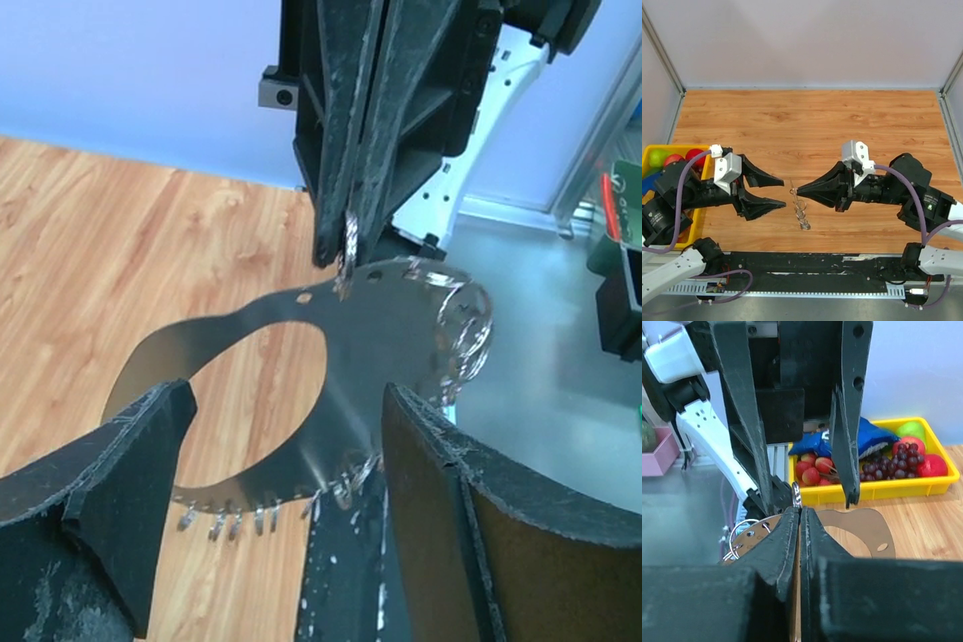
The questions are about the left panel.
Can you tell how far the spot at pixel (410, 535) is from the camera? 115 mm.
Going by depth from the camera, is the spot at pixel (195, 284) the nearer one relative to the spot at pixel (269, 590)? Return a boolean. False
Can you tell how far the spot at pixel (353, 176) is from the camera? 149 mm.
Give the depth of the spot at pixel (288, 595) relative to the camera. 461 mm.
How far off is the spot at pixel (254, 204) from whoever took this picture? 788 mm.
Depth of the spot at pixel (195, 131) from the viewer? 848 mm.
